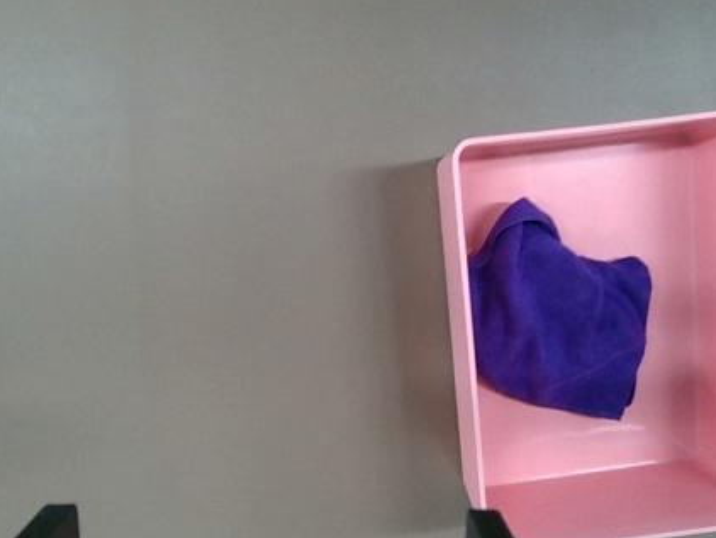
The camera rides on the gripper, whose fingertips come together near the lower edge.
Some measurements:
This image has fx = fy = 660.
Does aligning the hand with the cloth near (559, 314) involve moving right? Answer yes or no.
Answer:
Yes
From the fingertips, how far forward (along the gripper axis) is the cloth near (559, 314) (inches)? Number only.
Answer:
15.0
